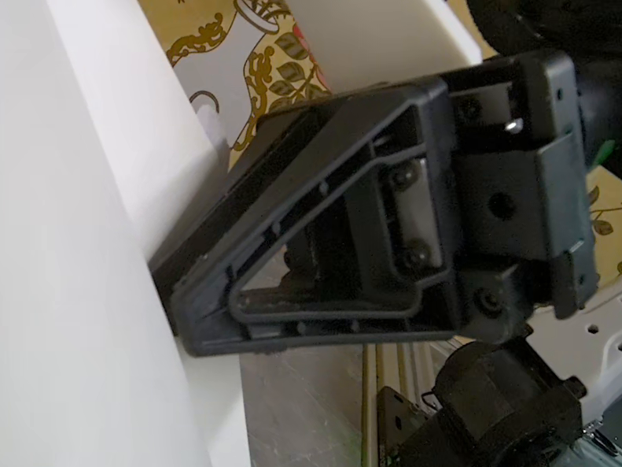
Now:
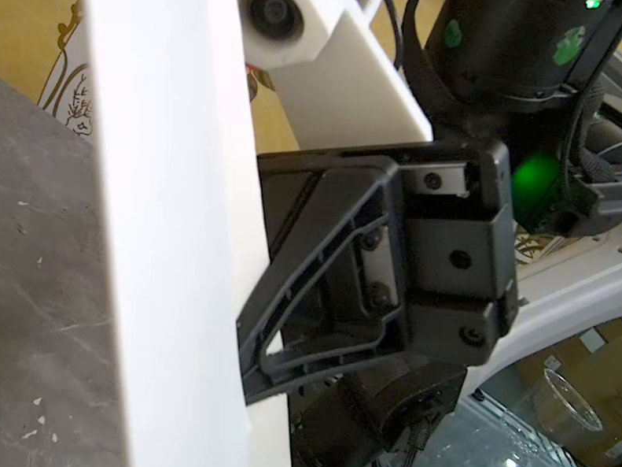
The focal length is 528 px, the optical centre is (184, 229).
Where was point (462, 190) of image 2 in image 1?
moved
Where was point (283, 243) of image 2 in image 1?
moved
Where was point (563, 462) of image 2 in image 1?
out of view
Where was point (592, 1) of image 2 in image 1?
moved
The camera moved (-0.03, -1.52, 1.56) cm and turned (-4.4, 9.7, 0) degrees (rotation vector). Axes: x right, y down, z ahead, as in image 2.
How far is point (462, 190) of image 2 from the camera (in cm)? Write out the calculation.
Match in image 1: it moved, so can't triangulate
Depth ≈ 16.7 cm
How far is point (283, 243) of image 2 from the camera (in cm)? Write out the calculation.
Match in image 1: it moved, so can't triangulate
Depth ≈ 16.2 cm
